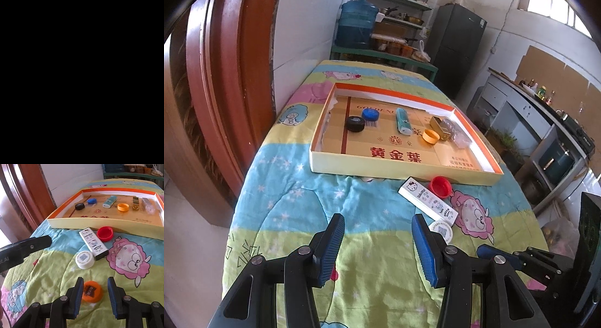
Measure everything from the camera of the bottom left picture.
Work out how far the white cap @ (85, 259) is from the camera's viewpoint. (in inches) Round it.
I'd estimate 6 in.
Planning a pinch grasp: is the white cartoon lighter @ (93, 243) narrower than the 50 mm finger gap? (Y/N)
Y.
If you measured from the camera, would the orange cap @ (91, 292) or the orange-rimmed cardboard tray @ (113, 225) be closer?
The closer one is the orange cap.
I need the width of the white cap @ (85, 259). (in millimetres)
Roughly 29 mm.
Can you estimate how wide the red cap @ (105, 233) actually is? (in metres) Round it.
That'd be about 0.03 m.
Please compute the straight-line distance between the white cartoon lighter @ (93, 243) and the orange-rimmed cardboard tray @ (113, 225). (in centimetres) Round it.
5 cm
